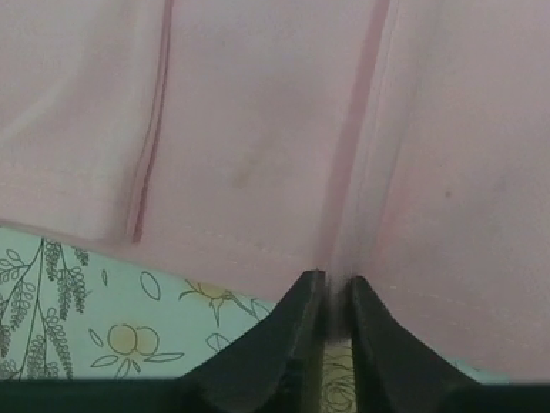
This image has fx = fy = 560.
The gap between the jaw tips and the shirt at (536,84) is about 76 millimetres.
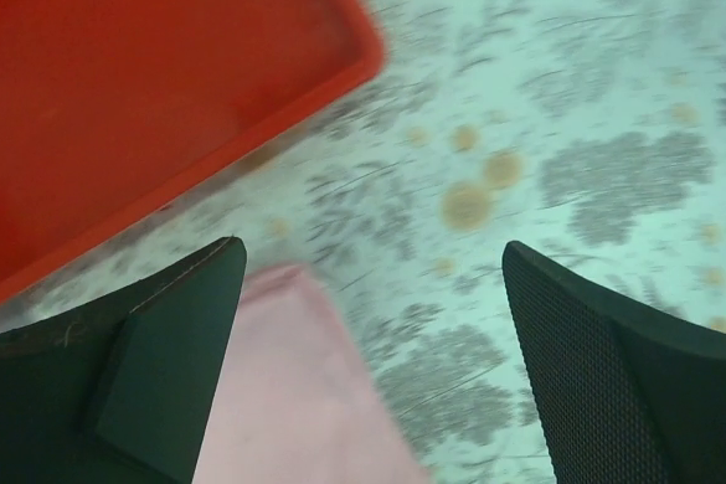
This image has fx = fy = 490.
The gap between the jaw tips and the pink t-shirt at (297,403) is about 279 millimetres.
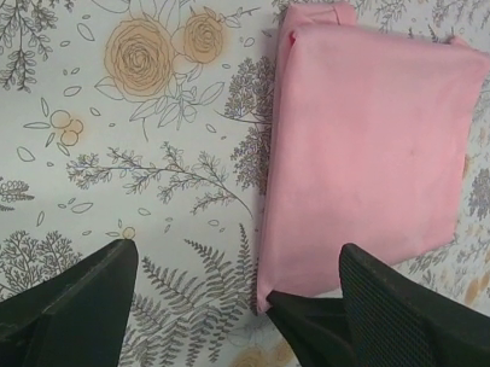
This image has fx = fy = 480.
The gap between the jaw tips and the pink shirt at (356,155) is about 224 millimetres.
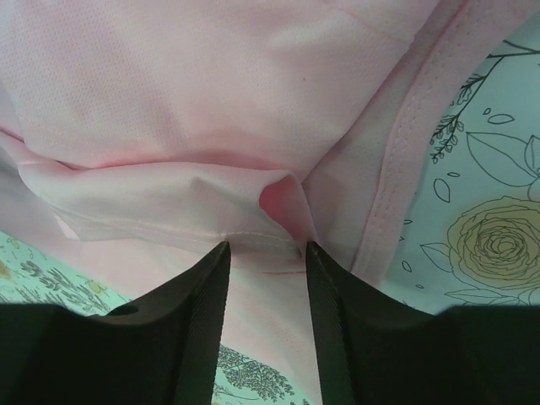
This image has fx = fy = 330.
The gap between the jaw tips and the light pink t-shirt at (169,84) is about 80 millimetres.
